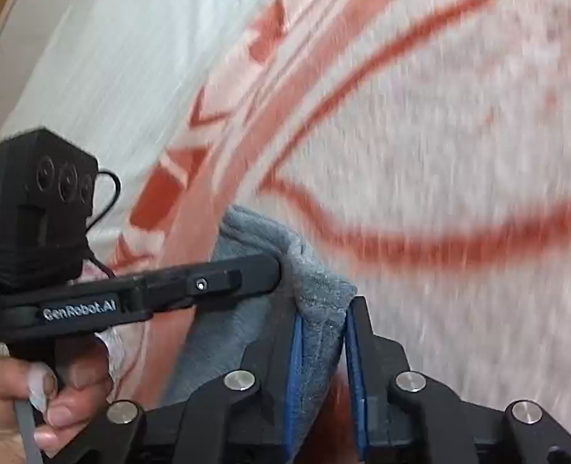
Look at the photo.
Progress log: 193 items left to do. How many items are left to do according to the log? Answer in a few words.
193 items

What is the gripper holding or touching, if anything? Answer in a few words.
Grey-blue fabric

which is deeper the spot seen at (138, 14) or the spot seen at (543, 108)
spot seen at (138, 14)

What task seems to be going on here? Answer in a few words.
Handling a piece of cloth

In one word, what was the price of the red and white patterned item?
Unknown

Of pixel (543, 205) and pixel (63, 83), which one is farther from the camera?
pixel (63, 83)

